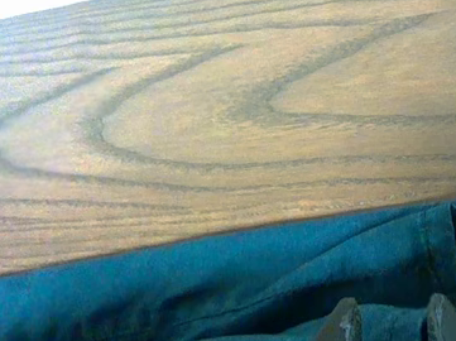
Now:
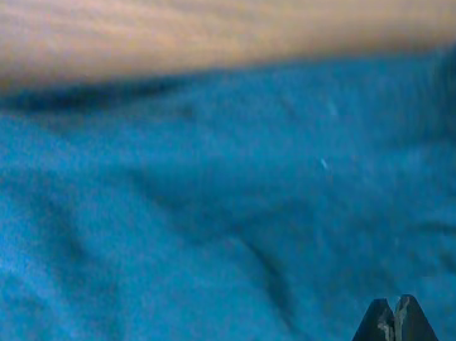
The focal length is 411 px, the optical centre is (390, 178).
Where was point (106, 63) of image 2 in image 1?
[27, 252]
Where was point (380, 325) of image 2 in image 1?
on the gripper
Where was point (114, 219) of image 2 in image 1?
out of view
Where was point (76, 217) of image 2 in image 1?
out of view
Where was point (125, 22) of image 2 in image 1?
[54, 204]
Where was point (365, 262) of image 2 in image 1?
out of view
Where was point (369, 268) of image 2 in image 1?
out of view
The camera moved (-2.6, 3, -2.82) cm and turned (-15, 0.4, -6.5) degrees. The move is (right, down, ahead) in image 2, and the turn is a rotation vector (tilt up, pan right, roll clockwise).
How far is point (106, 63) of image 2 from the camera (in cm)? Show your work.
Same point in image 1: (27, 252)
Lens distortion: too large to triangulate
Estimated depth: about 25.0 cm
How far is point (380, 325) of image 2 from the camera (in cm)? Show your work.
Same point in image 1: it moves with the camera, so can't triangulate
Estimated depth: about 7.7 cm
